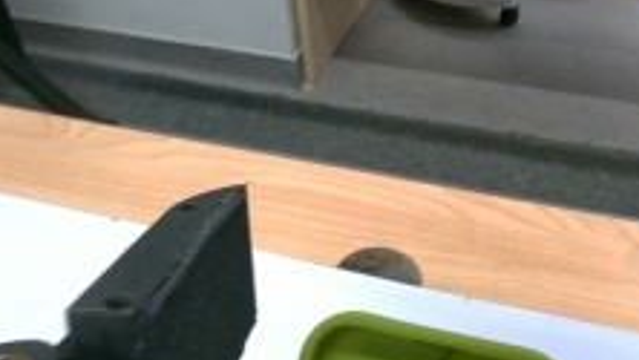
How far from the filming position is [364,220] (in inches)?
14.93

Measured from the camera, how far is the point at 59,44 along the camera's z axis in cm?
179.1

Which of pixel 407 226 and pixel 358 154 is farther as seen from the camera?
pixel 358 154

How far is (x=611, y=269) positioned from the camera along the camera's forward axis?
33.0cm

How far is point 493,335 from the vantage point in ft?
0.930

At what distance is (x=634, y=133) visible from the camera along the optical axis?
4.490 ft

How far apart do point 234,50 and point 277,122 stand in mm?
230

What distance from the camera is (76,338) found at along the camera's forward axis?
0.070 m

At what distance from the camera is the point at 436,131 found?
143.7 cm

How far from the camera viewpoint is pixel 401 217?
377 mm

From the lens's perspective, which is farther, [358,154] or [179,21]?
[179,21]

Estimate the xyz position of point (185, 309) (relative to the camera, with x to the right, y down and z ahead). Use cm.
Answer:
(-1.5, 1.5, 7.8)

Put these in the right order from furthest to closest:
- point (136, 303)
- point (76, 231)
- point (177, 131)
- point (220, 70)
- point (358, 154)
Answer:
point (220, 70), point (177, 131), point (358, 154), point (76, 231), point (136, 303)

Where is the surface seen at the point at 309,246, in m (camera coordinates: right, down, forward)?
(-0.004, 0.039, 0.369)

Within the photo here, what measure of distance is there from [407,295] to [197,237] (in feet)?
0.774

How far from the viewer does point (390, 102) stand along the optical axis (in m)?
1.533

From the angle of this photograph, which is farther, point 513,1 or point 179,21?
point 513,1

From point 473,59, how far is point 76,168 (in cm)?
137.9

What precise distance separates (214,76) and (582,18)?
3.548 ft

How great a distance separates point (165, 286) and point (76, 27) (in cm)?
180.8

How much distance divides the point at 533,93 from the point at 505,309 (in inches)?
52.38

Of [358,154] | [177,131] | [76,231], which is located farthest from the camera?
[177,131]

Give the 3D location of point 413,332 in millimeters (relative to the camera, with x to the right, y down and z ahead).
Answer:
(26, 41, 167)
